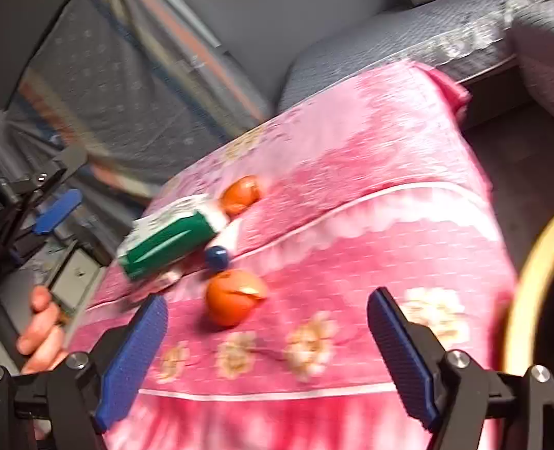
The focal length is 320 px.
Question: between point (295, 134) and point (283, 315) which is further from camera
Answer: point (295, 134)

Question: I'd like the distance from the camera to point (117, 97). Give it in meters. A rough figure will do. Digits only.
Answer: 1.5

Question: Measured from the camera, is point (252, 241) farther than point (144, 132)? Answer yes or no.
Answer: no

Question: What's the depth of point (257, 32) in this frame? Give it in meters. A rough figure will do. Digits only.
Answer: 1.7

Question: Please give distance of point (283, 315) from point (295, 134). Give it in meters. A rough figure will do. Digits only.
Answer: 0.4

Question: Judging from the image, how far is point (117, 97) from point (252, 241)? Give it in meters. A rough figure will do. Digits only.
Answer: 1.6

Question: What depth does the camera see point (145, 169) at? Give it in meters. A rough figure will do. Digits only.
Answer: 1.8

